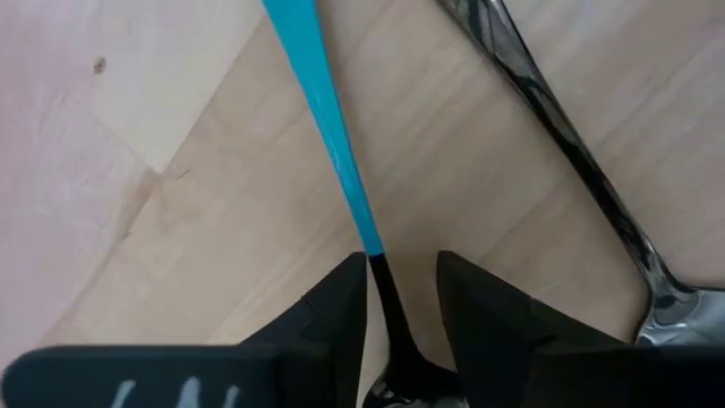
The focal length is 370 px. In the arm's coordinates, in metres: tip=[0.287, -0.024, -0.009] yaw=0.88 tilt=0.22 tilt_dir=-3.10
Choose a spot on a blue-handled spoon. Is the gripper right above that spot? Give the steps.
Blue-handled spoon: at (329, 125)
Where the gripper would land: (399, 270)
Offset right in the picture ≈ -0.019 m
Offset up in the picture ≈ 0.042 m
Picture right, in the arm's axes = (cos(yaw), sin(yaw)) = (cos(0.88), sin(0.88)) = (0.637, 0.771)
Picture up, in the arm's axes = (-sin(yaw), cos(yaw)) = (-0.771, 0.637)
Move = offset right × picture right + offset up × picture up = -0.019 × (0.637, 0.771) + 0.042 × (-0.771, 0.637) = (-0.044, 0.012) m
Goal = tip + move = (0.287, -0.024) + (-0.044, 0.012) = (0.243, -0.012) m
Length of the move = √((-0.044)² + 0.012²) = 0.046 m
Lined up (within 0.02 m)? 0.046 ≥ 0.02, so no
